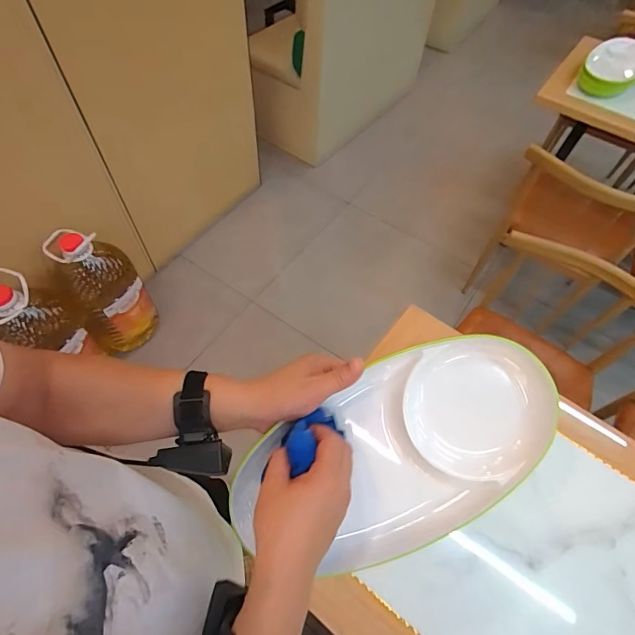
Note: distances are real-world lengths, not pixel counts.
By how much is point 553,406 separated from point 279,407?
278 mm

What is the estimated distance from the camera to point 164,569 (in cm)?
34.6

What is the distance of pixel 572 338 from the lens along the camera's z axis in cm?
168.5

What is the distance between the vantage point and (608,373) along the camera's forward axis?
6.409 feet

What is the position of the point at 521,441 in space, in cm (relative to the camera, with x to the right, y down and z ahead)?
(21.0, 12.8, 41.1)

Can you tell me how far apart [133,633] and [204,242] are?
168.7cm

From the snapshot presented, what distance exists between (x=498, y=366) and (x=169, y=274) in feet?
5.543

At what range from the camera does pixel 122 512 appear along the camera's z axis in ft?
1.108

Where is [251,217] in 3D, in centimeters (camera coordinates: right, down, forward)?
(-31.1, -46.6, 186.8)

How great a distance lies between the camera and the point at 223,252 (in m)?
1.822

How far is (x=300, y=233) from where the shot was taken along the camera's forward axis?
1.861 meters

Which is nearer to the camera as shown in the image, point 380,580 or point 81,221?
point 380,580

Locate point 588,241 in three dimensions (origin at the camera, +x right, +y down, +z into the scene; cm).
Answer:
(91.5, -25.6, 134.7)

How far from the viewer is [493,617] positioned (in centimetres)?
61.7

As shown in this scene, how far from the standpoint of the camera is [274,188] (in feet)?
6.295

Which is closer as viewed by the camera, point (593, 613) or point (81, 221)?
point (593, 613)

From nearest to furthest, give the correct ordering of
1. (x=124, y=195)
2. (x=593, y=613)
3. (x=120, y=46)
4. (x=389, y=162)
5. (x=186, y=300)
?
(x=593, y=613), (x=120, y=46), (x=124, y=195), (x=186, y=300), (x=389, y=162)

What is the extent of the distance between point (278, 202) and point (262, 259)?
301mm

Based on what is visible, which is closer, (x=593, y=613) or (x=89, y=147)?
(x=593, y=613)

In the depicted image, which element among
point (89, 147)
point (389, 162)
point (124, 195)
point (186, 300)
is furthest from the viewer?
point (389, 162)

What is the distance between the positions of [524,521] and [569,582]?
0.102 meters

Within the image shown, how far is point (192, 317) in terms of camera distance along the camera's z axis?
6.202ft

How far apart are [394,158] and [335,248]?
711mm
